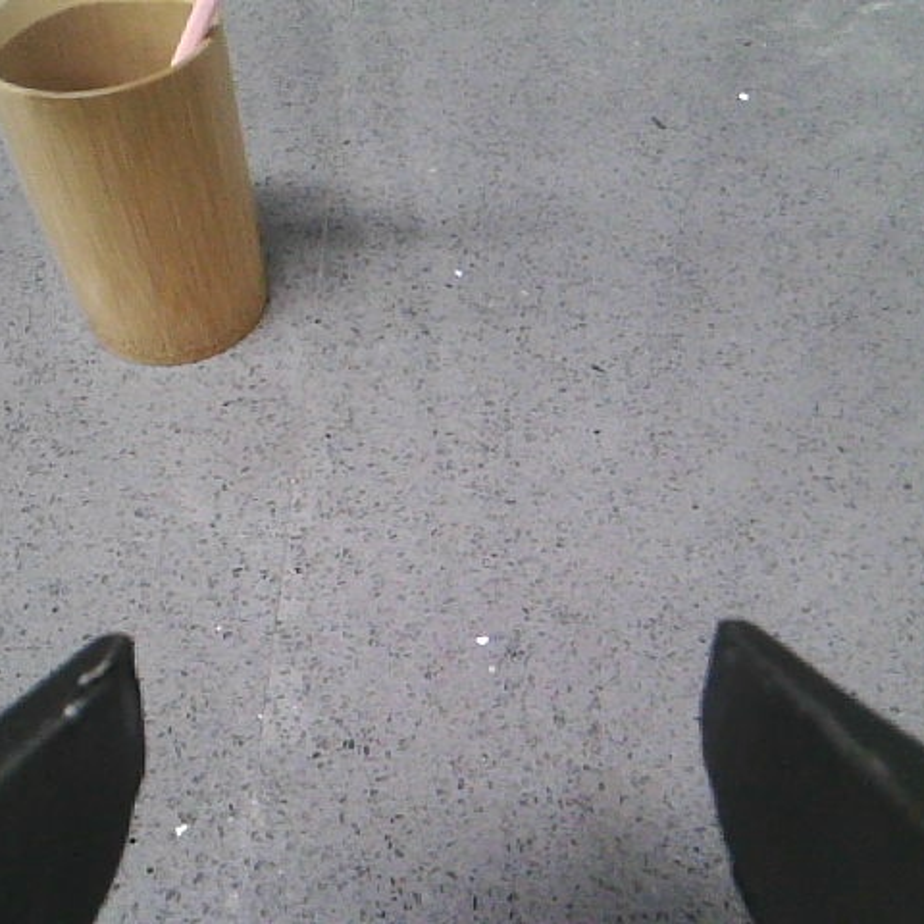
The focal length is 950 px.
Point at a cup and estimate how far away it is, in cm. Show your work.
Location: (126, 143)
Edges: (25, 193), (243, 154)
Size in the image = sqrt((243 - 25)^2 + (193 - 154)^2) = 221 px
Real size: about 7.7 cm
Distance = focal length * real size / size in the image = 950 * 7.7 / 221 = 33.1 cm
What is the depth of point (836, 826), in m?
0.085
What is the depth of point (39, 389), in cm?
39.1
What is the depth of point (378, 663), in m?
0.322
